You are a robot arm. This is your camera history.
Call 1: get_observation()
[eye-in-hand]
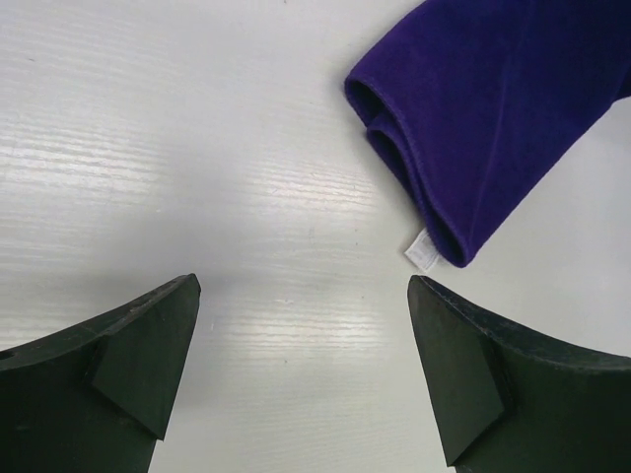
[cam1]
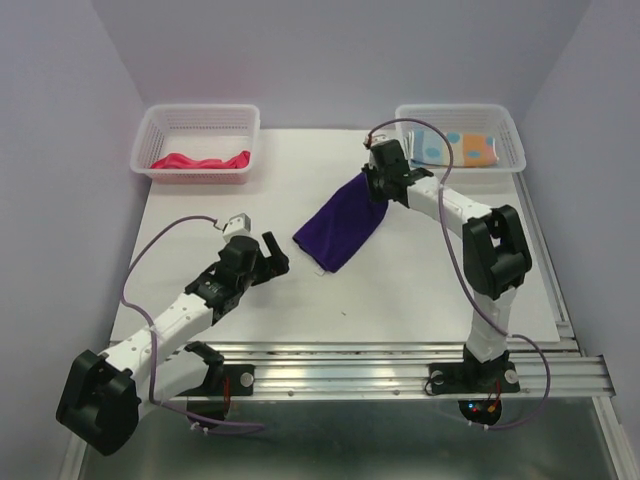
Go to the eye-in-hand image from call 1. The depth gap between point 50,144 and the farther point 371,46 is 6.7 cm.
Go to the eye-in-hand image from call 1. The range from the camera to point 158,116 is 19.0 cm.
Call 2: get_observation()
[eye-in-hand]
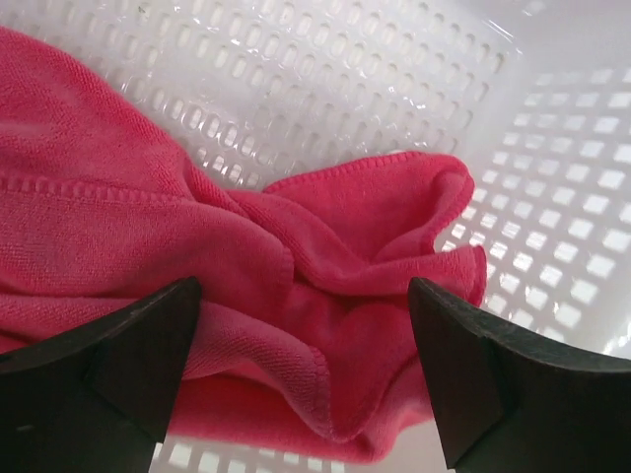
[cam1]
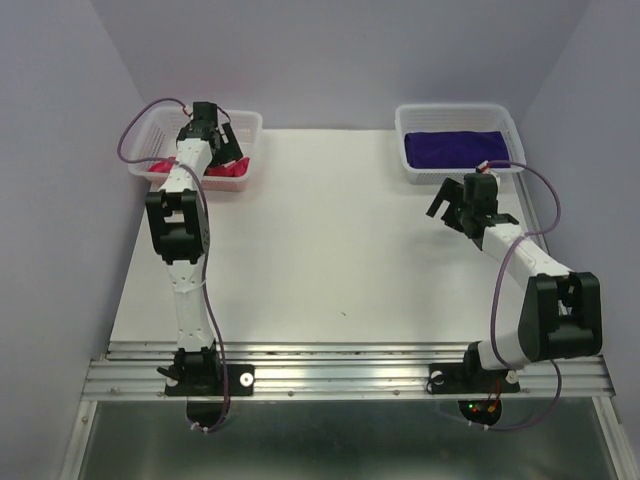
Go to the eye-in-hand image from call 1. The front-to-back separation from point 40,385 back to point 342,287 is 17.4 cm.
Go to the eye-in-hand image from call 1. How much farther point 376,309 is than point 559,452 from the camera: 18.8 cm.
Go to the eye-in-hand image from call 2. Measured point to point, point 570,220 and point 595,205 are 1.0 cm apart.
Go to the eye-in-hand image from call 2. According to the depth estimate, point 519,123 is 18.6 cm from the camera.
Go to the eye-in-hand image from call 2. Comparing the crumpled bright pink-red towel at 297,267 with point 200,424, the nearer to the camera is point 200,424.
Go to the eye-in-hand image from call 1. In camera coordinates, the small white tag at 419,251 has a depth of 26.4 cm.
